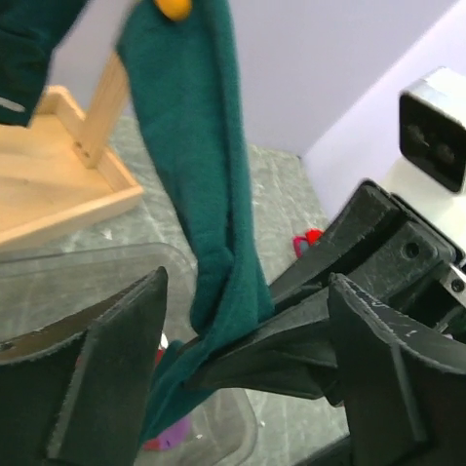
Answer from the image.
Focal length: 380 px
(1) Were the dark teal sock at [1, 80] swapped with the orange clip, would the dark teal sock at [1, 80] move toward the left side of the frame?
Options: yes | no
Solution: no
(2) In a horizontally flipped copy of this photo, which side would the orange clip be on compared with the dark teal sock at [1, 80], left or right?
Options: left | right
Solution: left
(3) Would an on-camera flash light the dark teal sock at [1, 80] more strongly than the orange clip?
Options: yes | no
Solution: no
(4) In a depth map where nearer surfaces are rendered brighter, which of the orange clip or the dark teal sock at [1, 80] would appear brighter?
Options: the dark teal sock | the orange clip
Solution: the orange clip
